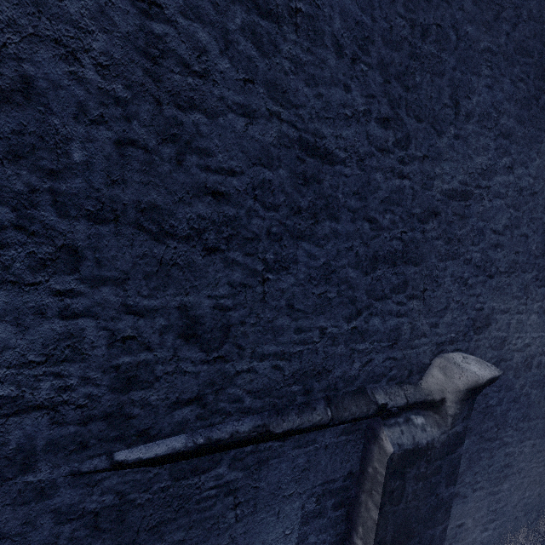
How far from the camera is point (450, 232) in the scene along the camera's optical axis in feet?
9.62

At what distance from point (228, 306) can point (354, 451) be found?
221cm

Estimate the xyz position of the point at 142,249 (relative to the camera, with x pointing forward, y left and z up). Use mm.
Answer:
(1646, 785, 141)

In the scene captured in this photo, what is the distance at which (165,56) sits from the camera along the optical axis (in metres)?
1.57

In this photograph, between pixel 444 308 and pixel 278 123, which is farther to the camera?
pixel 444 308

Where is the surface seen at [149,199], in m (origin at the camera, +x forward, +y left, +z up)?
(1.63, 0.74, 0.43)

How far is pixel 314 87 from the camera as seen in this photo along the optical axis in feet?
6.71

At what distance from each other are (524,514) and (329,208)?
19.8ft

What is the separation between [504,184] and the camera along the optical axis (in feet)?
10.4

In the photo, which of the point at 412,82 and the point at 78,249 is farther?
the point at 412,82

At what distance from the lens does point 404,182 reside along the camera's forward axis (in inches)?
103

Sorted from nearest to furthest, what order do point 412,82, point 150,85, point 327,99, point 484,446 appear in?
point 150,85 → point 327,99 → point 412,82 → point 484,446

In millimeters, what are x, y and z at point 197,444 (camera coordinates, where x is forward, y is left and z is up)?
(1942, 531, -1223)

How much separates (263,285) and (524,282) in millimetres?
3668

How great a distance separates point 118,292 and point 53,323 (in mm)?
351

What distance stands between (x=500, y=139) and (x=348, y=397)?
3260 mm

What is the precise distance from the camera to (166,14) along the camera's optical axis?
1.54 metres

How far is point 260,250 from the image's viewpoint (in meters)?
2.02

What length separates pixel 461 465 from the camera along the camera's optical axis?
360 centimetres

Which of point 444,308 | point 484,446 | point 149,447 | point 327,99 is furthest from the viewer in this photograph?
point 484,446

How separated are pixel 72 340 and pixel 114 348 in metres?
0.22

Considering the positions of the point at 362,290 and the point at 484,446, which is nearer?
the point at 362,290

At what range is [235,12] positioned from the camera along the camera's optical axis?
5.62ft
